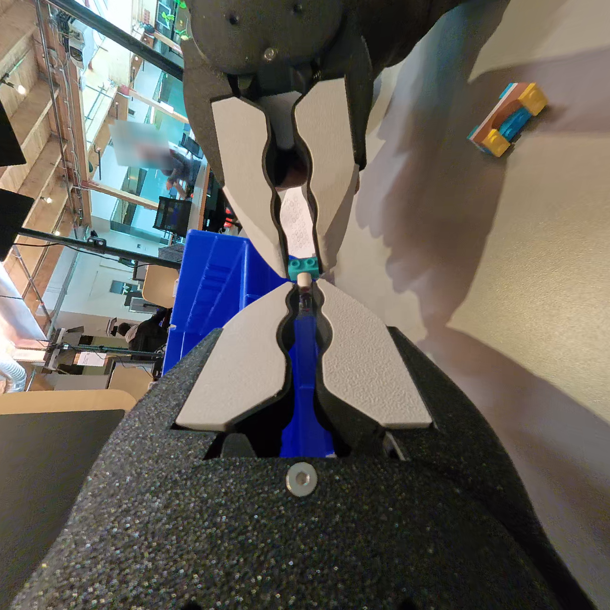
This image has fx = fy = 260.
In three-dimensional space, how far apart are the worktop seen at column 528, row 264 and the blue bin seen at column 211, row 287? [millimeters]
~299 millimeters
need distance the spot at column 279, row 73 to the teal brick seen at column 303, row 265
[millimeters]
~96 millimeters
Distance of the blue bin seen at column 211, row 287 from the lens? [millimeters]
~319 millimeters
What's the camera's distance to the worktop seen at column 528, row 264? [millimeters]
~144 millimeters
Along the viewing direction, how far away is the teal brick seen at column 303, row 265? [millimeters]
~135 millimeters
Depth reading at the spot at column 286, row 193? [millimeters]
~330 millimeters
